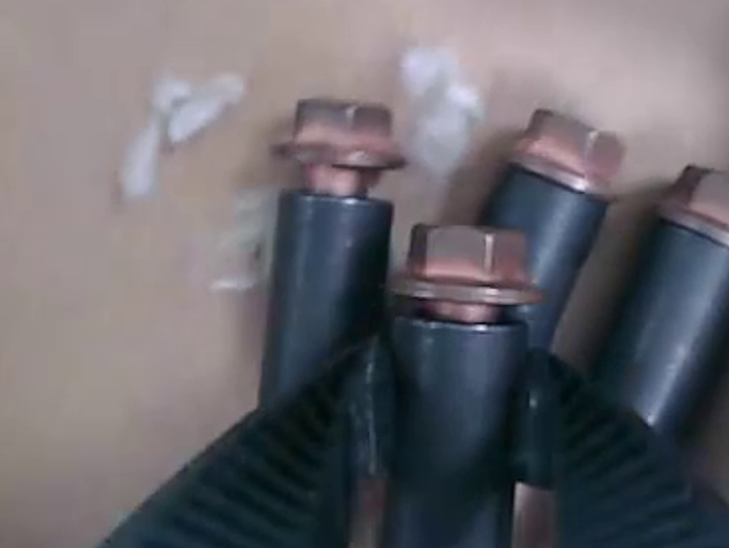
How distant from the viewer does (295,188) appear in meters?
0.146

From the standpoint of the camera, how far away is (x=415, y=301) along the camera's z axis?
0.125m

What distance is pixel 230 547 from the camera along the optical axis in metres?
0.093

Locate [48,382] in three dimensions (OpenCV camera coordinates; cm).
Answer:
(-5.6, 1.9, 16.8)

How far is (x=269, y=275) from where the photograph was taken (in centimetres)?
16.1

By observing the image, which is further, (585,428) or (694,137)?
(694,137)

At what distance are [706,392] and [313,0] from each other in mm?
93

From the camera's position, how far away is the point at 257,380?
0.164 m

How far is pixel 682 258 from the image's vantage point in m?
0.135

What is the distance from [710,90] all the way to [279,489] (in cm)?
9.9

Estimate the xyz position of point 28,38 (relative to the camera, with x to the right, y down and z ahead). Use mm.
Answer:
(-58, -41, 161)

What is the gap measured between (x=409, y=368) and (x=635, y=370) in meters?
0.039

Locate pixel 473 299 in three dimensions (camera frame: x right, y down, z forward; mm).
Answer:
(15, 4, 121)

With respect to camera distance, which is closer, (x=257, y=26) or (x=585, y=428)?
(x=585, y=428)

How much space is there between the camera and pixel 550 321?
0.482ft

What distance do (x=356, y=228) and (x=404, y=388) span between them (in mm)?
30

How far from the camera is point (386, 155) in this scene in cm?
14.3

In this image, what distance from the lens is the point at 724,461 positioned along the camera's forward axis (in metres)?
0.130

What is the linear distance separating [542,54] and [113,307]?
0.287ft
